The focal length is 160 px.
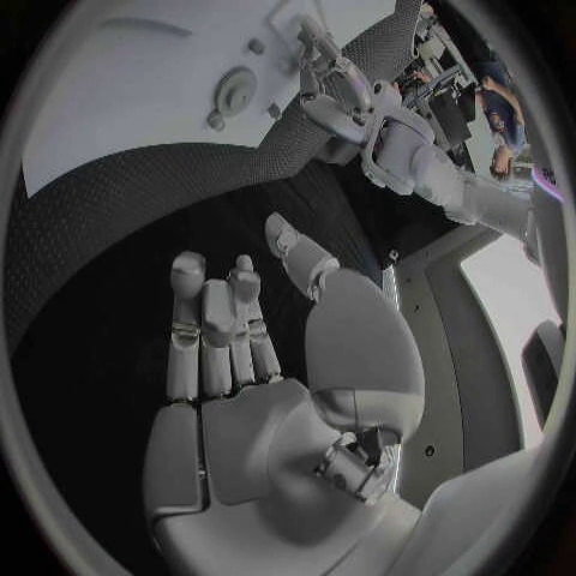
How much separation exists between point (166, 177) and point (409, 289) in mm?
3513

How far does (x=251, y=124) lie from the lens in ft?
0.762

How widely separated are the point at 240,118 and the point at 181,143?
101mm

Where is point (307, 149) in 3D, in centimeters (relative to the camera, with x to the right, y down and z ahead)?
(9.7, -43.8, 55.1)

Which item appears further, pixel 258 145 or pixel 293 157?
pixel 293 157

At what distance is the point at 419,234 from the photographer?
96.32 inches

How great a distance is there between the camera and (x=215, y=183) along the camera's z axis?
31.4 cm

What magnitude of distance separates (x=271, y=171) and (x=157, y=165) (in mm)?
412

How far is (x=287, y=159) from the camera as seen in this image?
1.657ft

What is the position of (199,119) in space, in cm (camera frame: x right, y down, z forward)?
(-10.9, -17.6, 15.1)

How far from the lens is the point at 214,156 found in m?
0.242

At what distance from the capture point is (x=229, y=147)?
25.2 centimetres

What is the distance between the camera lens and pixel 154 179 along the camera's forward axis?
170 millimetres

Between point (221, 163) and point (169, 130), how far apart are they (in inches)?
6.12

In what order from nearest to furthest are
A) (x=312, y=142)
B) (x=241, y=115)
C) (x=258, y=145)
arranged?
(x=241, y=115) → (x=258, y=145) → (x=312, y=142)

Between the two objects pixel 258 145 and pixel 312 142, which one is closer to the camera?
pixel 258 145

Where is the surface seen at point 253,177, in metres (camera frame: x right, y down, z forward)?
(-0.089, -0.266, 0.441)

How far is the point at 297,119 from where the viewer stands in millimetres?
317

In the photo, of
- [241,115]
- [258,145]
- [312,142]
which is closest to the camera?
[241,115]

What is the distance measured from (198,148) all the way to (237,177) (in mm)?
179

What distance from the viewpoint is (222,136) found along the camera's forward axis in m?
0.210

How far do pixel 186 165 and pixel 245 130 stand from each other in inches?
4.58

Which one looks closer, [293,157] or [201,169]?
[201,169]
